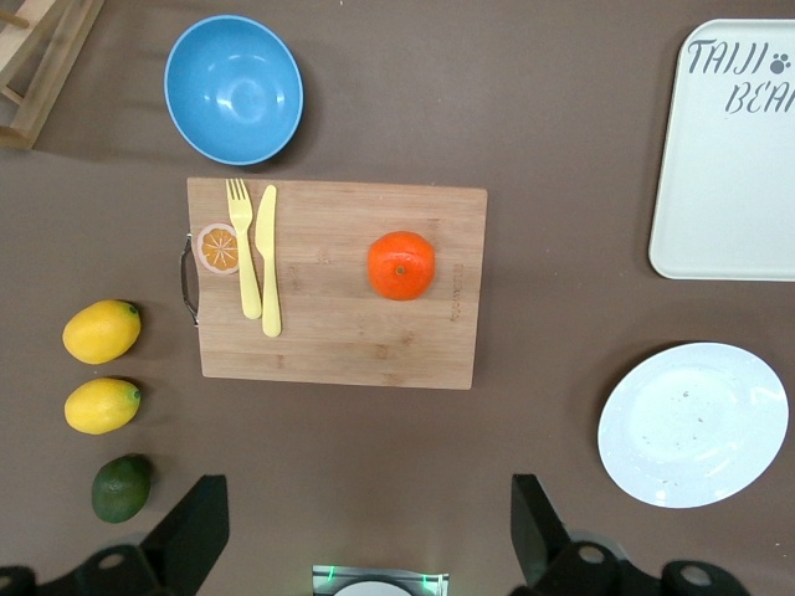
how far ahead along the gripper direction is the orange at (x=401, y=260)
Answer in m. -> 0.327m along the approach axis.
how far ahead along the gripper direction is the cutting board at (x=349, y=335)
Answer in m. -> 0.403m along the approach axis.
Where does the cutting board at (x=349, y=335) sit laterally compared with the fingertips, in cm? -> Roughly 5.1cm left.
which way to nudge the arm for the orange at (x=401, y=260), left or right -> Right, I think.
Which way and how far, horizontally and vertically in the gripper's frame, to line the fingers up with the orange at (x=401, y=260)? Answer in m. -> Move the gripper 0.010m right and 0.077m up.
